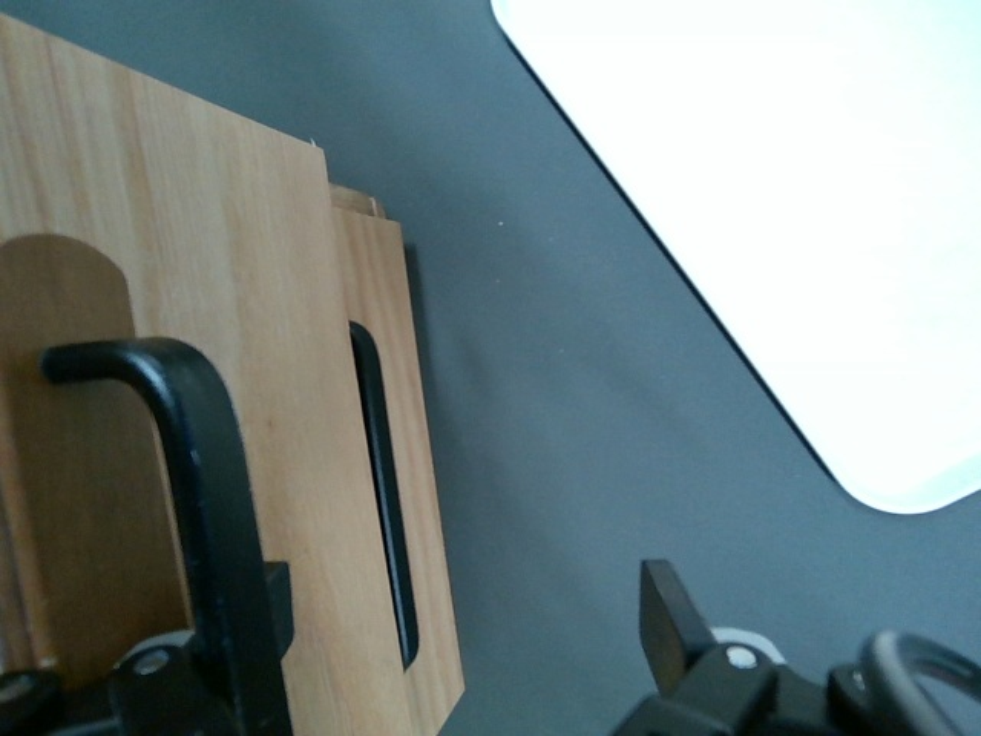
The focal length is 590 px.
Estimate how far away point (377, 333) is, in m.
0.329
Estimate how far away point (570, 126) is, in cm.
34.3
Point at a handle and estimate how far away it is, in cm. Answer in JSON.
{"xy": [365, 351], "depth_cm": 26.2}
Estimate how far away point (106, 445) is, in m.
0.129
